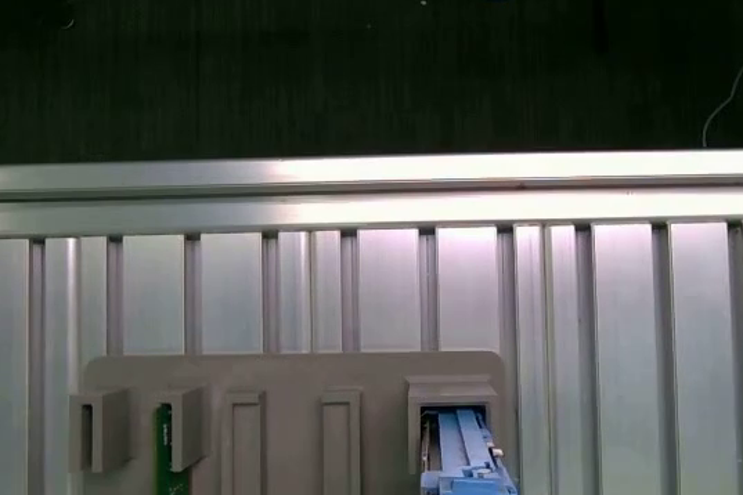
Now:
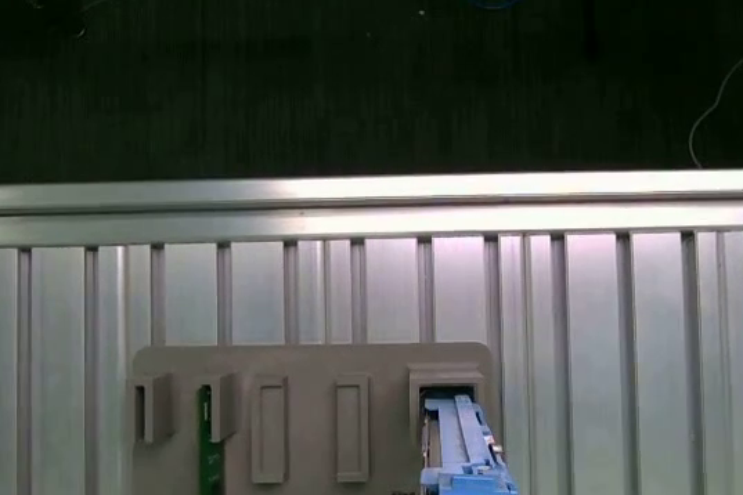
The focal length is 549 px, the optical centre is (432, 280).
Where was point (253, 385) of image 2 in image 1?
[224, 401]
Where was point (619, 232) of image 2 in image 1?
[654, 222]
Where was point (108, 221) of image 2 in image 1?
[58, 210]
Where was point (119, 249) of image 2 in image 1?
[70, 242]
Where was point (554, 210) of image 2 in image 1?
[578, 197]
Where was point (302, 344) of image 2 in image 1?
[283, 354]
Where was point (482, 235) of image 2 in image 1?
[494, 226]
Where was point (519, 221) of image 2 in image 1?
[538, 209]
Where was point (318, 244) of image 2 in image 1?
[303, 235]
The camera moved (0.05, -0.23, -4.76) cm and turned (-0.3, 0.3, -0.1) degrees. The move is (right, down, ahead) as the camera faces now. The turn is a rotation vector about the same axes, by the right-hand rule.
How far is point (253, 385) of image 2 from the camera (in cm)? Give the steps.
Match in image 1: (224, 401)
Lens distortion: small
Without the rotation = (224, 401) rotated by (0.3, -0.3, 0.1) degrees = (221, 398)
Disparity in x = 221 - 253 = -32 px
Pixels from centre = 221 - 432 = -211 px
Depth = (focal length * move right - pixels from centre * move ahead) / disparity = (549 * 0.05 - (-211) * (-4.76)) / (-32) = (27.45 - 1004.36) / (-32) = -976.91 / (-32) = 30.5 cm
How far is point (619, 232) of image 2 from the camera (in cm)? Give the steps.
Match in image 1: (654, 222)
Lens distortion: small
Without the rotation = (654, 222) rotated by (0.3, -0.3, 0.1) degrees = (651, 220)
Disparity in x = 651 - 619 = 32 px
Pixels from centre = 651 - 432 = 219 px
Depth = (focal length * move right - pixels from centre * move ahead) / disparity = (549 * 0.05 - 219 * (-4.76)) / 32 = (27.45 - (-1042.44)) / 32 = 1069.89 / 32 = 33.4 cm
